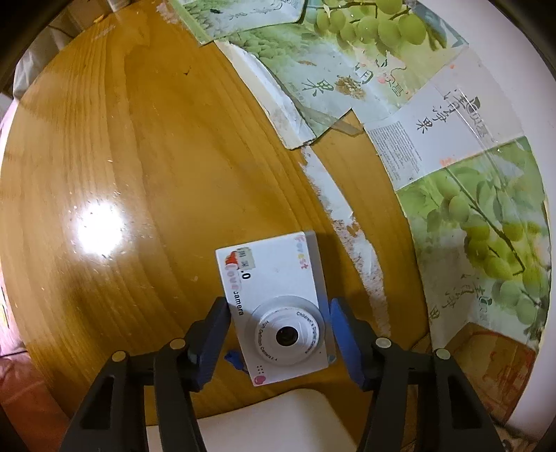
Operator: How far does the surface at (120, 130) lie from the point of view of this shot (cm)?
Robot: Roughly 10.0 cm
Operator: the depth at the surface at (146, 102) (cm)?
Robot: Roughly 10.1 cm
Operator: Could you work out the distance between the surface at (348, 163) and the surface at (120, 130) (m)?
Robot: Roughly 0.152 m
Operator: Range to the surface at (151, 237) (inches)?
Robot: Roughly 4.1 in
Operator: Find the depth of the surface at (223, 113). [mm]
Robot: Roughly 105 mm
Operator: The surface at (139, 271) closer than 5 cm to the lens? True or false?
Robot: False
